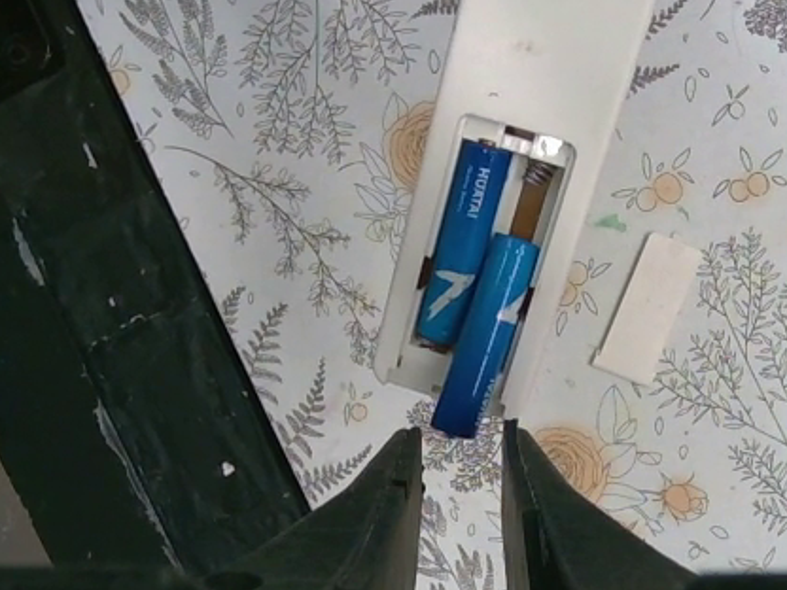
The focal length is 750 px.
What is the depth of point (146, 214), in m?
0.324
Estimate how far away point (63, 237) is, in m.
0.326
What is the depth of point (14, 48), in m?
0.314
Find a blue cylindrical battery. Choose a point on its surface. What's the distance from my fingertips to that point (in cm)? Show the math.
Where the fingertips would meet: at (461, 444), depth ≈ 14.9 cm
Blue cylindrical battery: at (487, 339), depth ≈ 15.3 cm
Ahead = object depth - fingertip depth = 15.3 - 14.9 = 0.4 cm
Right of the fingertips ≈ 0.5 cm
Down from the fingertips ≈ -2.1 cm
Straight-line distance = √(ahead² + right² + down²) = √(0.4² + 0.5² + (-2.1)²) = 2.2 cm
